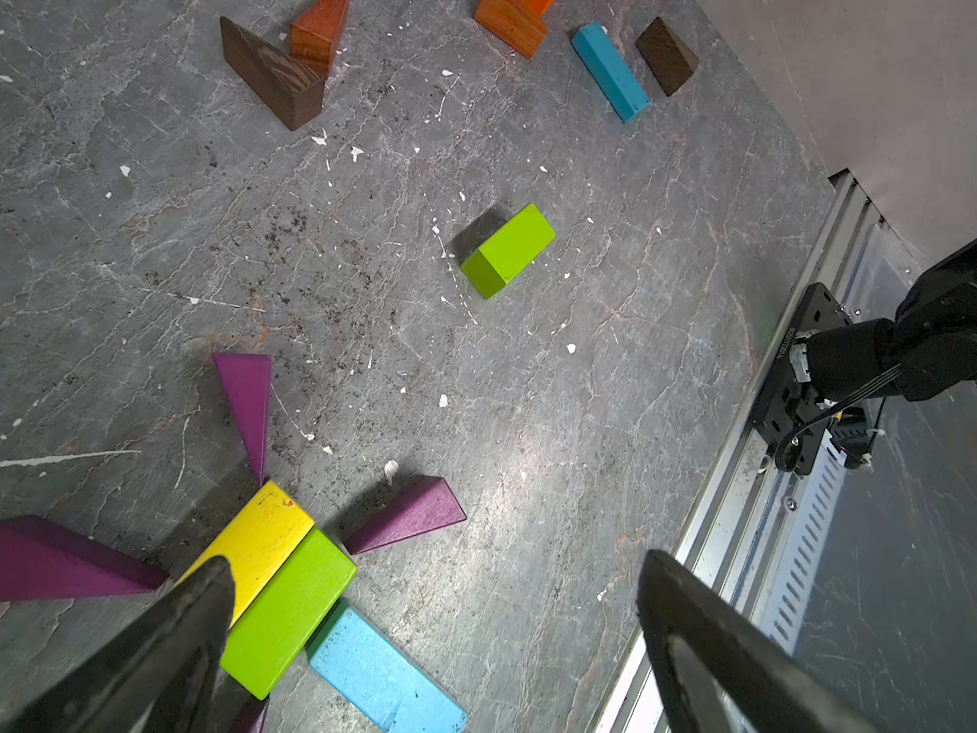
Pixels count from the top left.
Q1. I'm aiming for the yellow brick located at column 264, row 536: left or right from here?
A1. Left

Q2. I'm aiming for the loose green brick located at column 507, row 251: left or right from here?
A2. Right

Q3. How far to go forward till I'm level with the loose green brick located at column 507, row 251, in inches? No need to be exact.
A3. 8 inches

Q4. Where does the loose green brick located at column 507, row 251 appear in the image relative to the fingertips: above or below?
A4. Above

